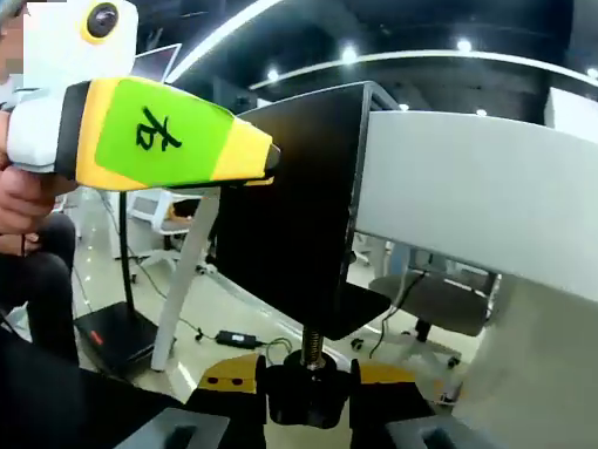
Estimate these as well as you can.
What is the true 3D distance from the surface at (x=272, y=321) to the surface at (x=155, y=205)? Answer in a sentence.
I'd say 96.7 centimetres.
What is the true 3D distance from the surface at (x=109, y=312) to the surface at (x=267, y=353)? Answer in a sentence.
I'd say 78.4 centimetres.
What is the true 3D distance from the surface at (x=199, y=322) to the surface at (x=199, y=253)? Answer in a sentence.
I'd say 65.4 centimetres.
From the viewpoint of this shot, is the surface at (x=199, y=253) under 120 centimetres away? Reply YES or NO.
YES
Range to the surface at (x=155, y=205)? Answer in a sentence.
The camera is 130.6 centimetres from the surface at (x=155, y=205).
